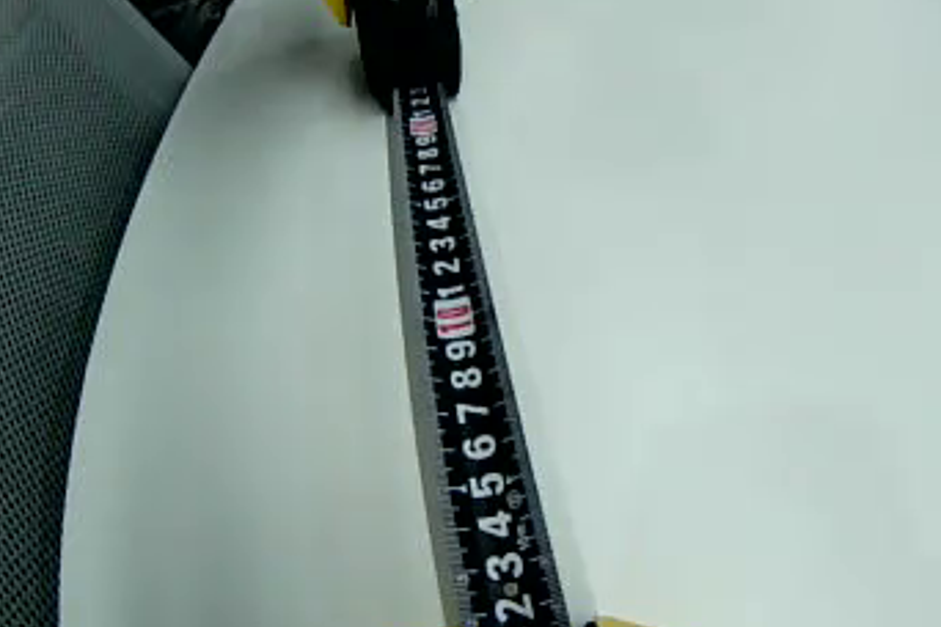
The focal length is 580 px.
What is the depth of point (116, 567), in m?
0.134
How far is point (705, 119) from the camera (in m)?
0.234
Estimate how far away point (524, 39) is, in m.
0.279
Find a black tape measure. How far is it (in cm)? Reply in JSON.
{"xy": [485, 515], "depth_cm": 12.8}
